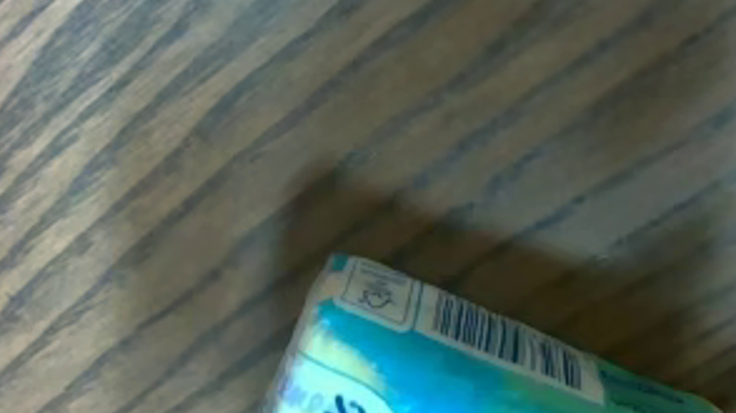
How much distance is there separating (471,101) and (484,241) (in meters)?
0.024

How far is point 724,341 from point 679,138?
0.124 ft

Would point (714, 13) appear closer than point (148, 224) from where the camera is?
Yes

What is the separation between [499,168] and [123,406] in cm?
9.0

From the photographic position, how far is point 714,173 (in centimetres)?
13.3

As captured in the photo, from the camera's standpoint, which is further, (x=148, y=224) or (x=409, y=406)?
(x=148, y=224)

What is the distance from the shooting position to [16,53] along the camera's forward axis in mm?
143

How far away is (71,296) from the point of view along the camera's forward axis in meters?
0.156

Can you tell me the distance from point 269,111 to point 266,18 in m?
0.015

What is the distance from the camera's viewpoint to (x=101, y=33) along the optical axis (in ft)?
0.458

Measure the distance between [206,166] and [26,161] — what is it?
1.36 inches

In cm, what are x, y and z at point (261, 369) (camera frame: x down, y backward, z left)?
(3.2, -15.5, 2.1)

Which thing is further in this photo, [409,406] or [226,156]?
[226,156]

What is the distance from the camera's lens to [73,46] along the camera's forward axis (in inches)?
5.55

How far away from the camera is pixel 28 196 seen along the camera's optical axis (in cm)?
15.1

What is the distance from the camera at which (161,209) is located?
0.148m

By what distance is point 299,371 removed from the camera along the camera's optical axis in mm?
126

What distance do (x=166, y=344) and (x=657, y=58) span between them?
0.333ft

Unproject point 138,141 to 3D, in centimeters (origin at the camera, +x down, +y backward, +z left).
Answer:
(-1.1, -14.5, 4.1)

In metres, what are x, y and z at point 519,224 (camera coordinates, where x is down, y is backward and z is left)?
(0.003, -0.140, -0.026)

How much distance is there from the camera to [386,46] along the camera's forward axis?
134mm
